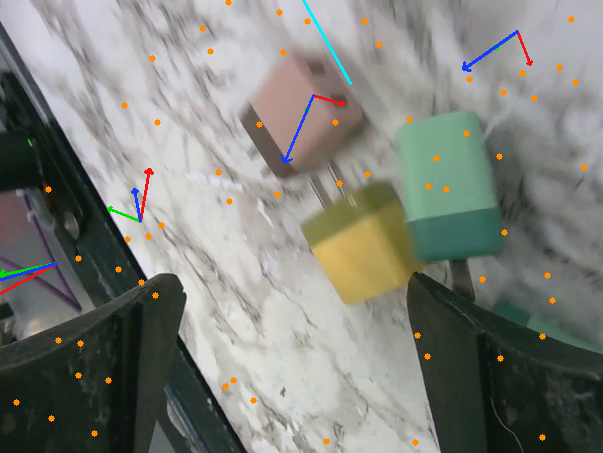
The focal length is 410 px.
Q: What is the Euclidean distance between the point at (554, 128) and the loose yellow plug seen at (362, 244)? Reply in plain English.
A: They're about 8.1 cm apart.
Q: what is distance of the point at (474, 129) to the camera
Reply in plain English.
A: Roughly 13.7 cm.
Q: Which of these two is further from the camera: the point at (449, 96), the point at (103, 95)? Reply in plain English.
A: That's the point at (103, 95).
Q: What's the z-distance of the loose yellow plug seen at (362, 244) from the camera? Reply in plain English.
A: It's about 17.1 cm away.
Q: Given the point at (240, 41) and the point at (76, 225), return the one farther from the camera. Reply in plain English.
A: The point at (76, 225) lies farther out.
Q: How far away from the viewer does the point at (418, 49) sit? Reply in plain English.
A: Its depth is about 16.2 cm.
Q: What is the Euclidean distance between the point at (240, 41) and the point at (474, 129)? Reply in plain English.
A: About 14.1 cm apart.
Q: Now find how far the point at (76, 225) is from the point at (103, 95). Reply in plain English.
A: About 15.5 cm, straight-line.
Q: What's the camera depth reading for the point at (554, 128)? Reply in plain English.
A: 13.9 cm from the camera.
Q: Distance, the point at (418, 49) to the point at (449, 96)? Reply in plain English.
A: Looks like 2.3 cm.
